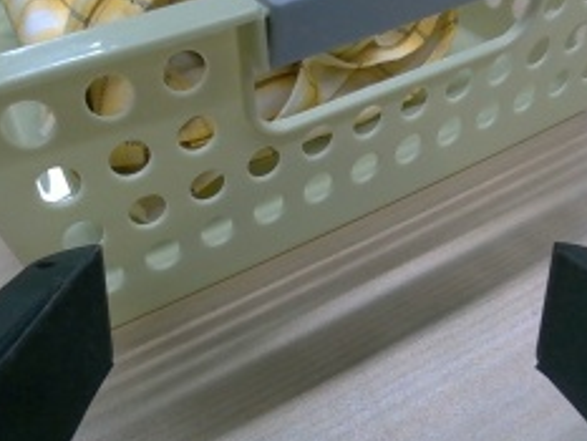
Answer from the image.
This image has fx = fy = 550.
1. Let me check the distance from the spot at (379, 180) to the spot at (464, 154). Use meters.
0.034 metres
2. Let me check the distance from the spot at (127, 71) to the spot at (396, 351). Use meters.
0.090 metres
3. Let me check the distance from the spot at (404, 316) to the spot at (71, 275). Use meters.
0.090 metres
